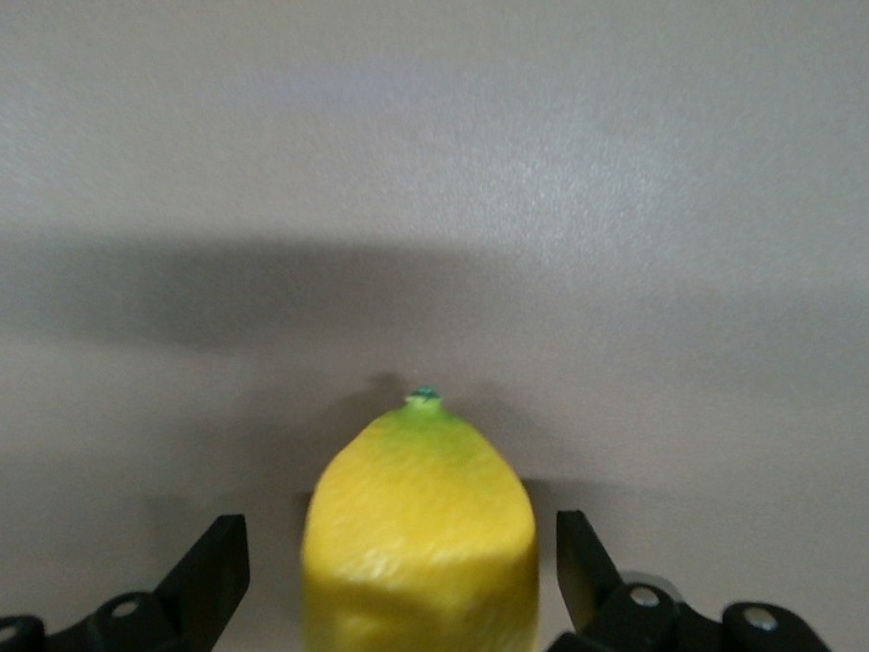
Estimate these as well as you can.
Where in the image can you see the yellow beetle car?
This photo doesn't show any yellow beetle car.
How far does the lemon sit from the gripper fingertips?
5.7 cm.
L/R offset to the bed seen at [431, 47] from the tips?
The camera can't see the bed from here.
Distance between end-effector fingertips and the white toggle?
I can't answer that: there isn't a white toggle in the photo.
